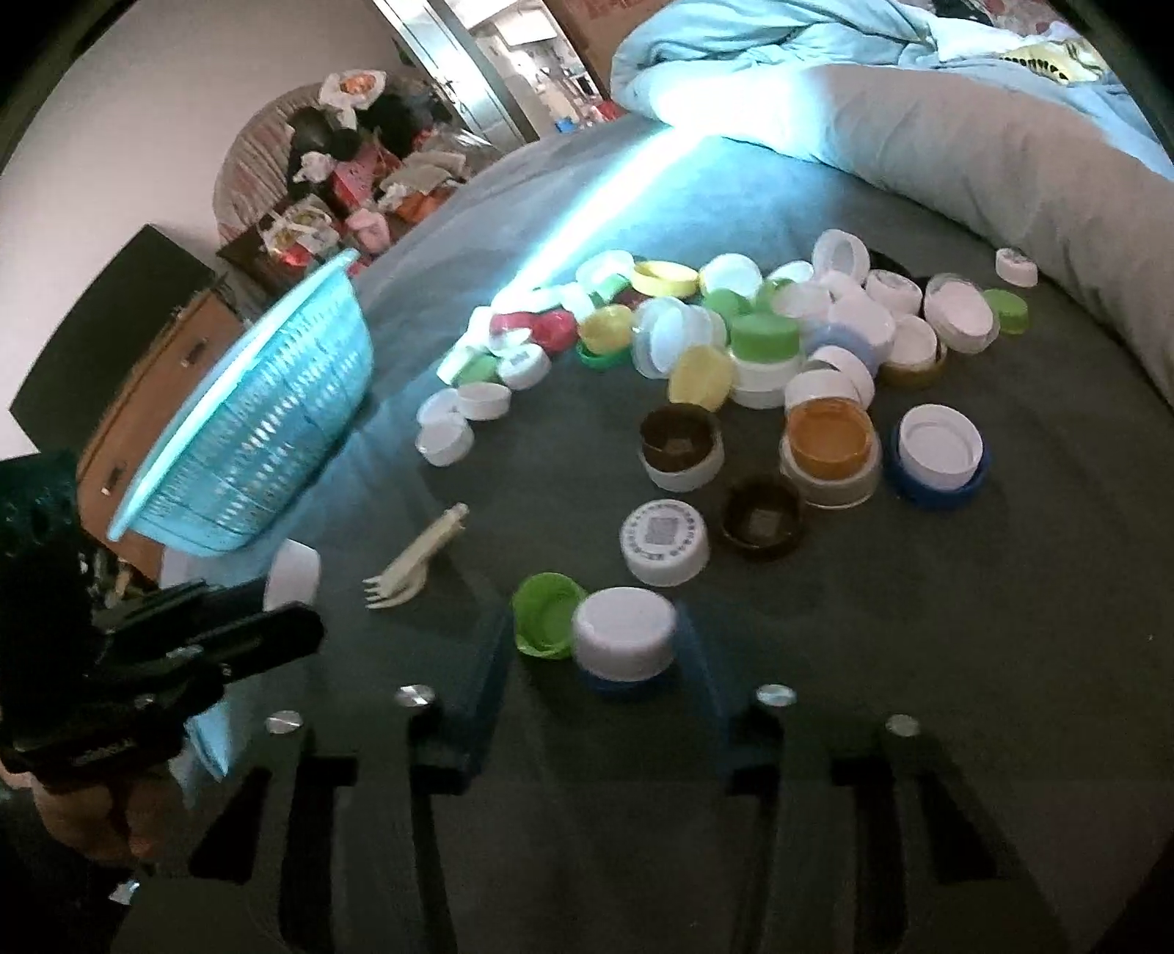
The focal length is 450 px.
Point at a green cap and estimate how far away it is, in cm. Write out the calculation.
Position in the image: (544, 604)
Endpoints: (532, 656), (555, 573)
Apparent span = √((555 − 532)² + (656 − 573)²) = 86 px
Physical span ≈ 3.0 cm
Depth = focal length × physical span ÷ apparent span = 450 × 3.0 ÷ 86 = 15.7 cm
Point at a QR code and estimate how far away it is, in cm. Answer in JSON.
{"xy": [662, 528], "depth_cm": 15.1}
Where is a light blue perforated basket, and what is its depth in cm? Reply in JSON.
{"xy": [266, 415], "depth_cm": 23.7}
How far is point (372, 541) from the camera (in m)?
0.224
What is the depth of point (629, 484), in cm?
18.0
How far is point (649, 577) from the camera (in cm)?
14.7
